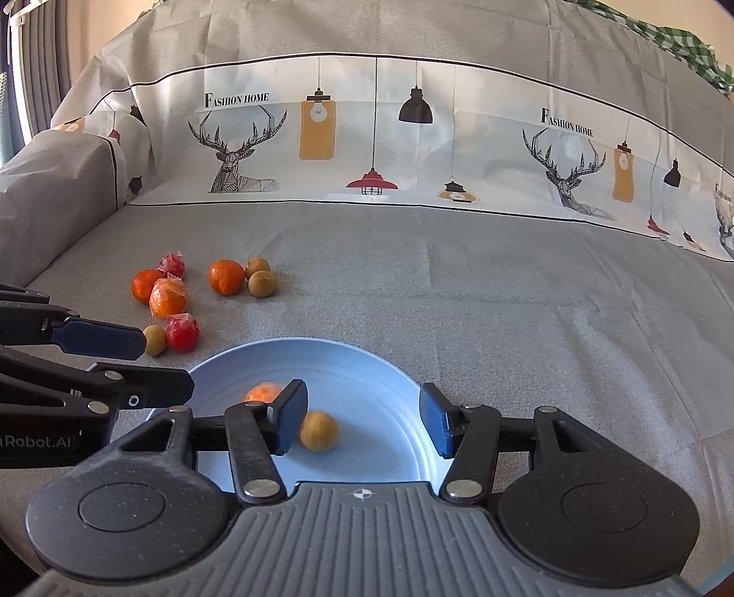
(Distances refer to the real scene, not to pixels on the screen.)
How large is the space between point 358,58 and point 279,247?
1.227 feet

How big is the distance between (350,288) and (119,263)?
0.309m

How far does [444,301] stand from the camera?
331 millimetres

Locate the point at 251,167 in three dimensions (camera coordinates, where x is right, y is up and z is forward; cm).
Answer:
(-19.9, 24.7, 54.8)

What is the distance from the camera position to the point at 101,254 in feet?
1.236

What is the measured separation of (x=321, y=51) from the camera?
18.44 inches

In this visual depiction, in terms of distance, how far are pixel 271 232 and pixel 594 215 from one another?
55.0cm

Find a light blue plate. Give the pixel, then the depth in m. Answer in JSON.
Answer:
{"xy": [367, 367], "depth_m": 0.241}

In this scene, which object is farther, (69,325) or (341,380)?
(341,380)

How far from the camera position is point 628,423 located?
21.5 cm

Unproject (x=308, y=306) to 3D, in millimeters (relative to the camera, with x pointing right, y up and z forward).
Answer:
(-52, 1, 322)

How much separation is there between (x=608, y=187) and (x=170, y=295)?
0.755m

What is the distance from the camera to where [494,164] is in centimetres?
54.3

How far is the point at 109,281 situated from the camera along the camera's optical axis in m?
0.335

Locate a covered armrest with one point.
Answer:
[55, 193]

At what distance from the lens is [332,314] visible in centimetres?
31.5

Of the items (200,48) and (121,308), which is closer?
(121,308)

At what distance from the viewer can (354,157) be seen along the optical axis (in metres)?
0.552

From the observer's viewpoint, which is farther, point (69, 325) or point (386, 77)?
point (386, 77)
